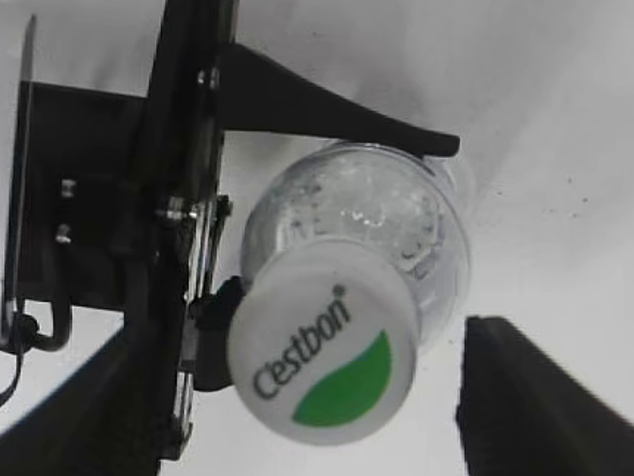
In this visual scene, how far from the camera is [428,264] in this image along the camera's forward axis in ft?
0.587

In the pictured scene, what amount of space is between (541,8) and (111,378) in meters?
0.223

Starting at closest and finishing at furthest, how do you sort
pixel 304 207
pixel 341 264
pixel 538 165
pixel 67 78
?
pixel 341 264 < pixel 304 207 < pixel 538 165 < pixel 67 78

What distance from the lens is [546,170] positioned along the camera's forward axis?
0.898ft

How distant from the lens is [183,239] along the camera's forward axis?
0.222 m

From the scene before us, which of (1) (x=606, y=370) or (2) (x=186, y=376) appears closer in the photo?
(2) (x=186, y=376)

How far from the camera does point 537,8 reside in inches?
10.34

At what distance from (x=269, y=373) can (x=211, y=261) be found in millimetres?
138

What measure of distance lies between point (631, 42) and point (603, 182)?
0.167ft

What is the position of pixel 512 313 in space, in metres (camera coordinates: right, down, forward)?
(0.077, 0.030, 0.288)

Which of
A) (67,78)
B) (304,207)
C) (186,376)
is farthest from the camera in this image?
(67,78)

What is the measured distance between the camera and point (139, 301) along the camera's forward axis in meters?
0.214

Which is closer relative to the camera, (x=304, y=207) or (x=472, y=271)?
(x=304, y=207)

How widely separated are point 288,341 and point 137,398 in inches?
1.09

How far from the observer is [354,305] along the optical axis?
4.79 inches

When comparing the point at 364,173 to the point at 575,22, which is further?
the point at 575,22

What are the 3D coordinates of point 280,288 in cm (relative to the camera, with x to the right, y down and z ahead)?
(-0.6, 0.8, 12.2)

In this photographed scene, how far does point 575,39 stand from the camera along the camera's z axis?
26.2cm

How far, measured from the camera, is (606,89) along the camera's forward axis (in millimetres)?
264

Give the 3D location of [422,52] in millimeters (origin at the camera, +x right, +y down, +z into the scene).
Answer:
(40, -71, 274)

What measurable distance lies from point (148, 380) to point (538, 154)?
203mm

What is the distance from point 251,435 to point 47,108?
181mm

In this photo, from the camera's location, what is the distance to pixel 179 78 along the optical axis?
207 millimetres
